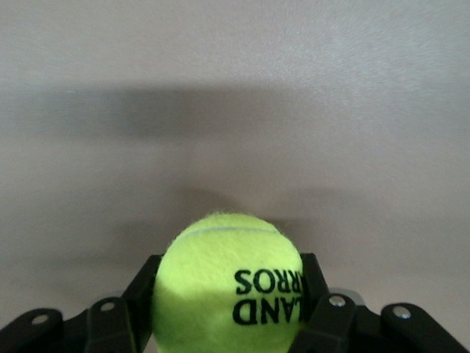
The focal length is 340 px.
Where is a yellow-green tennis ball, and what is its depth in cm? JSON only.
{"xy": [228, 296], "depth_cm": 11.1}
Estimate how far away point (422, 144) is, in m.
0.19
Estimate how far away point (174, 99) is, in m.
0.19
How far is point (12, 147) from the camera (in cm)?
19.3
